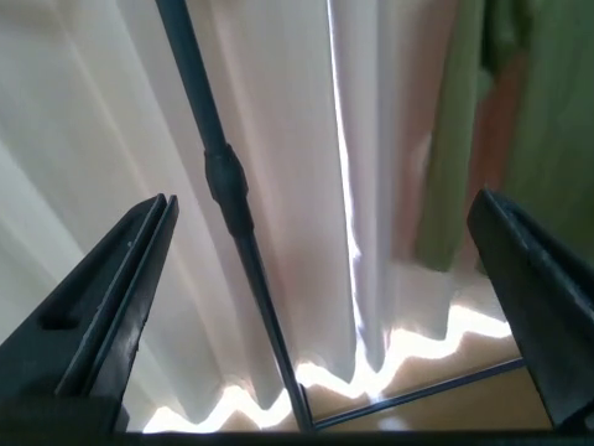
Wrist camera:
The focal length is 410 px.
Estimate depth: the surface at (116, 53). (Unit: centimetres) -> The depth is 42.8cm.
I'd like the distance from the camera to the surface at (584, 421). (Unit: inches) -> Close to 4.0in.
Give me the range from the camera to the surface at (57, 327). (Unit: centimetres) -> That's 10.1cm.
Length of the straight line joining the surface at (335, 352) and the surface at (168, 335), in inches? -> About 14.8in.
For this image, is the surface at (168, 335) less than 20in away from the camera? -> no
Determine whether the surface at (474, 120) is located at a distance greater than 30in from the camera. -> no
